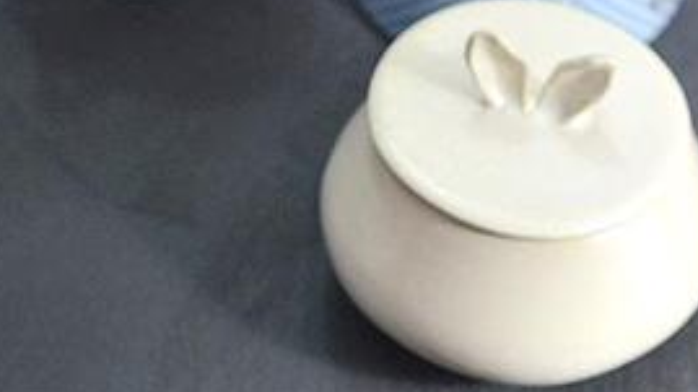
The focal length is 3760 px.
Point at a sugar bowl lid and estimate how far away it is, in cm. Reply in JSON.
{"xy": [528, 118], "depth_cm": 121.8}
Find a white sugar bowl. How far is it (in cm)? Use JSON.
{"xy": [525, 193], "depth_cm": 120.6}
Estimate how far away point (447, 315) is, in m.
1.245
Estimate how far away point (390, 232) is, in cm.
123.8
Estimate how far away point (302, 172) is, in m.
1.346
